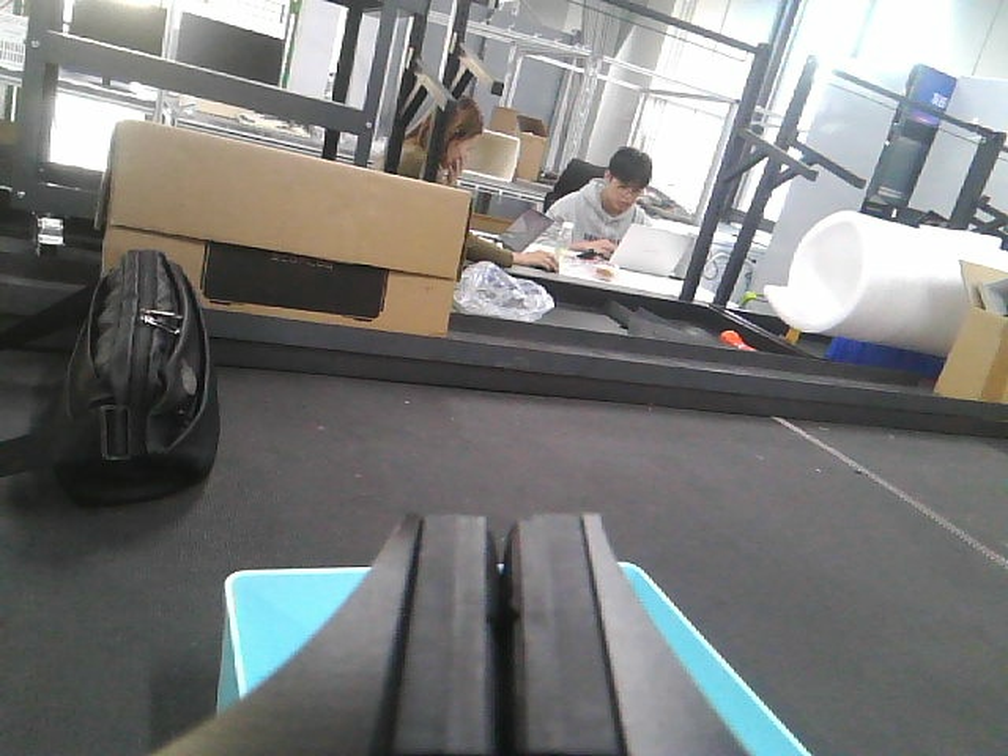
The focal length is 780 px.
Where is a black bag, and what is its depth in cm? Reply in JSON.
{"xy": [139, 378], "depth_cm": 66.8}
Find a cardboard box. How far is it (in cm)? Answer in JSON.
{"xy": [276, 229], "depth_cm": 99.1}
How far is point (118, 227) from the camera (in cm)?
94.4
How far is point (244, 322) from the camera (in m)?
1.02
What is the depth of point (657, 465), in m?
1.04
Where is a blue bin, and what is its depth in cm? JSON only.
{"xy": [292, 622], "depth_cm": 49.6}
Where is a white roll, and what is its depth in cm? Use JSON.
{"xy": [890, 285], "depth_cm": 169.6}
